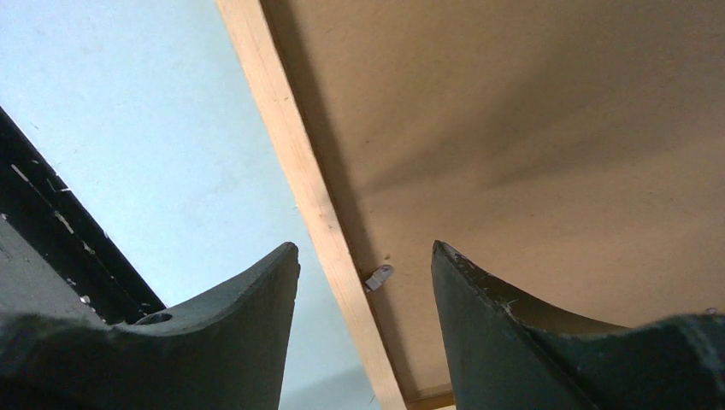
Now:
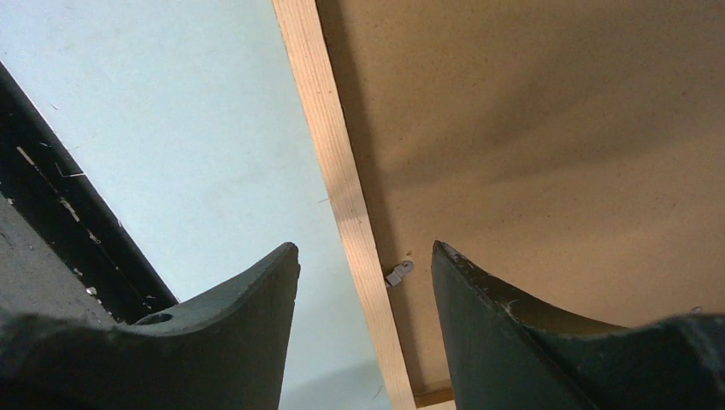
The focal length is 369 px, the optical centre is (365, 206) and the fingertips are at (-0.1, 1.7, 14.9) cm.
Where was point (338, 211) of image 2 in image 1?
[308, 217]
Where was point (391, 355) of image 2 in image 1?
[377, 361]
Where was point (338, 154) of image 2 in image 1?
[301, 160]
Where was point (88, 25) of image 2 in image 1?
[59, 47]
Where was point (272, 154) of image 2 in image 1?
[242, 163]
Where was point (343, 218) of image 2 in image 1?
[313, 224]
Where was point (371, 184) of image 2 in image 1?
[341, 188]
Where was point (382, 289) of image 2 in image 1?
[360, 295]
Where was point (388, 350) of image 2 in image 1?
[373, 356]
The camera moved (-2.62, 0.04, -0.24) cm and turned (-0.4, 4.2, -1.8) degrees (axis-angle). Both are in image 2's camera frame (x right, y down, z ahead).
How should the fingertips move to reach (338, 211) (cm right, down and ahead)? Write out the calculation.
Same point in image 1: (308, 217)
Lens distortion: small
Corrected for the turn = (308, 217) rotated by (0.4, -4.2, 1.8) degrees = (280, 212)
Disparity in x = 280 − 338 = -58 px
Pixels from centre = 280 − 365 = -85 px
Depth = (focal length × move right − pixels from centre × move ahead) / disparity = (369 × (-2.62) − (-85) × (-0.24)) / (-58) = (-966.78 − 20.4) / (-58) = -987.18 / (-58) = 17.0 cm
Right of the camera = (x − centre x) × depth / focal length = (338 − 365) × 17.0 / 369 = -1.2 cm
Down from the camera = (y − centre y) × depth / focal length = (211 − 206) × 17.0 / 369 = 0.2 cm
From the fingertips = (right, down, depth) − fingertips = (-1.2, 0.2, 17.0) − (-0.1, 1.7, 14.9) = (-1.1, -1.5, 2.1) cm
Would the fingertips close on that exact spot? no
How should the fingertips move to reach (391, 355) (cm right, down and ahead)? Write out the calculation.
Same point in image 1: (377, 361)
Lens distortion: small
Corrected for the turn = (377, 361) rotated by (0.4, -4.2, 1.8) degrees = (345, 358)
Disparity in x = 345 − 391 = -46 px
Pixels from centre = 345 − 365 = -20 px
Depth = (focal length × move right − pixels from centre × move ahead) / disparity = (369 × (-2.62) − (-20) × (-0.24)) / (-46) = (-966.78 − 4.8) / (-46) = -971.58 / (-46) = 21.1 cm
Right of the camera = (x − centre x) × depth / focal length = (391 − 365) × 21.1 / 369 = 1.5 cm
Down from the camera = (y − centre y) × depth / focal length = (355 − 206) × 21.1 / 369 = 8.5 cm
From the fingertips = (right, down, depth) − fingertips = (1.5, 8.5, 21.1) − (-0.1, 1.7, 14.9) = (1.6, 6.8, 6.2) cm
Would the fingertips close on that exact spot? no
